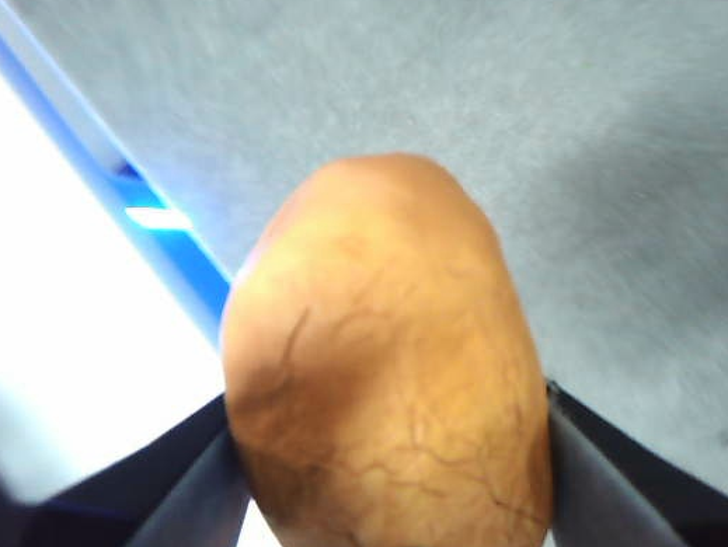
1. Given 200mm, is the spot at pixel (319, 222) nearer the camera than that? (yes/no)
yes
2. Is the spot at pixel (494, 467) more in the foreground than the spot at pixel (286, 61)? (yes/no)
yes
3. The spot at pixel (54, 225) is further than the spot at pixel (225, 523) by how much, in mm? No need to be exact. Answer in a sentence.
Depth difference is 196mm.
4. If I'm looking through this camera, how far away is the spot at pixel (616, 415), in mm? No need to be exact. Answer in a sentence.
It's about 267mm away.
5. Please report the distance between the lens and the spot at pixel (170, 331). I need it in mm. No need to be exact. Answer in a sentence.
The depth is 299mm.
